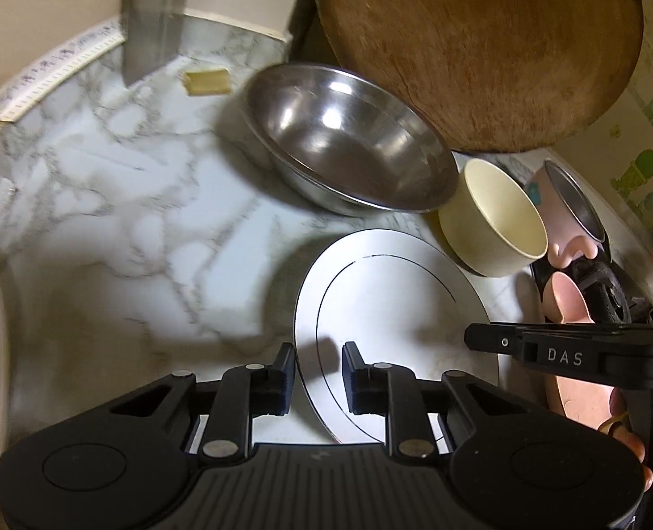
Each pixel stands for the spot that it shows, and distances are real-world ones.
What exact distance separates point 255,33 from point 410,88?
7.38 inches

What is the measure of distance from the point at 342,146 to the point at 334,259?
0.558ft

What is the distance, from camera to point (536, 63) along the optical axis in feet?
0.897

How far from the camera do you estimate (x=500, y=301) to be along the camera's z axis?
0.299 metres

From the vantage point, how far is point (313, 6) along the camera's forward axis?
31.3 centimetres

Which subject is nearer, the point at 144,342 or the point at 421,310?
the point at 144,342

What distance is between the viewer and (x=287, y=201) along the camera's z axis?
26.0 centimetres

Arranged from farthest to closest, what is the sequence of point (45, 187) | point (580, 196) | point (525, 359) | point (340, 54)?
1. point (580, 196)
2. point (340, 54)
3. point (45, 187)
4. point (525, 359)

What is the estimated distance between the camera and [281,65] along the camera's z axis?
26.6 centimetres

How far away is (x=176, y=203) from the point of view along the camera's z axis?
0.222 metres

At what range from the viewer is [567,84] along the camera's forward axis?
0.281m

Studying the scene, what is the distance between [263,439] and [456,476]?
0.462ft

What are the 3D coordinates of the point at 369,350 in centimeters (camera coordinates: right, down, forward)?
(2.5, 4.9, 18.7)

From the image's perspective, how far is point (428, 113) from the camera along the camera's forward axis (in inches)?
14.48

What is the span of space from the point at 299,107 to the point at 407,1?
6.38 inches

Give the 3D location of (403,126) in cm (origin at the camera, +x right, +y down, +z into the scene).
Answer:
(8.0, -14.3, 31.9)

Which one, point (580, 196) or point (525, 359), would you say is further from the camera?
point (580, 196)

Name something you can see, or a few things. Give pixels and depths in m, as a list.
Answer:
- white plate [390,312]: 0.203 m
